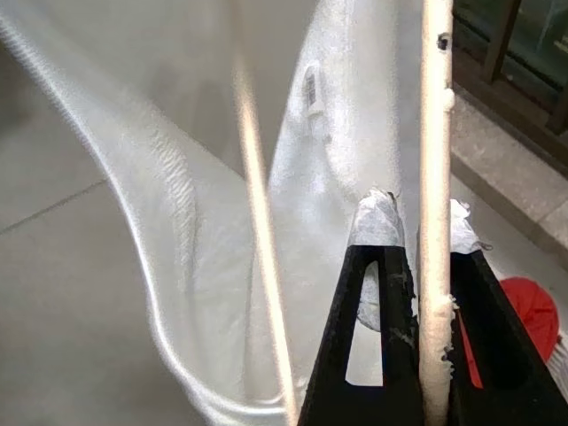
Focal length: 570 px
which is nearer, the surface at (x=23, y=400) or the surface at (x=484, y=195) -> The nearer one is the surface at (x=484, y=195).
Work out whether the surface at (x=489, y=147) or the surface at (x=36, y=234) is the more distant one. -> The surface at (x=36, y=234), I'd say.
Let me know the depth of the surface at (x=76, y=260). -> It's about 1045 mm away.
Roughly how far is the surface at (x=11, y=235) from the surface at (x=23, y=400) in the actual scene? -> Approximately 317 mm.
